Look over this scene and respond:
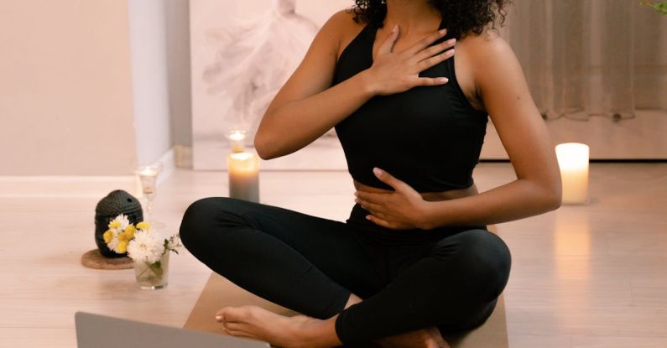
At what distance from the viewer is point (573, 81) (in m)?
3.64

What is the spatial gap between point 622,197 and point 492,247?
1639 mm

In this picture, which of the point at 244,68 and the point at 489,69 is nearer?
the point at 489,69

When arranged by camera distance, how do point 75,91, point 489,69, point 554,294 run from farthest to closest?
point 75,91 → point 554,294 → point 489,69

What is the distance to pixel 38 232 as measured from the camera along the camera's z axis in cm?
293

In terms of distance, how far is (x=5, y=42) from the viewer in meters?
3.27

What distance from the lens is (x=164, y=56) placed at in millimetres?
3719

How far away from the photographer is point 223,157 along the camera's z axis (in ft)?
12.2

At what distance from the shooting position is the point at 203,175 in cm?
366

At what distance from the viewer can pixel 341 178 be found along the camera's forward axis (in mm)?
3586

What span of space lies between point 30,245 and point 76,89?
2.34ft

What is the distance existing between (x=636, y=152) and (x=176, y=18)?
182 cm

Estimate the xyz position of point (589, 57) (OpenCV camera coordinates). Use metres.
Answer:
(0.95, -0.43, 3.62)

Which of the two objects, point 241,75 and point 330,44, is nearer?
point 330,44

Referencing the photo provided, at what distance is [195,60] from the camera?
11.9ft

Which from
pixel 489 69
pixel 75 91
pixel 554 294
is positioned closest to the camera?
pixel 489 69

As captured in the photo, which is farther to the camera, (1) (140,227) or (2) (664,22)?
(2) (664,22)

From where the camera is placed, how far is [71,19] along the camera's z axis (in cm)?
326

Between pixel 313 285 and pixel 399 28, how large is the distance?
541mm

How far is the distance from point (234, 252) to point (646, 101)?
2.22m

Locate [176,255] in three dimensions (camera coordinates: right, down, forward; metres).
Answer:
(-0.43, 0.23, 2.71)

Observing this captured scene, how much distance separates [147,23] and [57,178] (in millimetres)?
627

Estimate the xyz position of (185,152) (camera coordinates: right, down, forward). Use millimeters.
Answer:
(-579, -86, 3836)
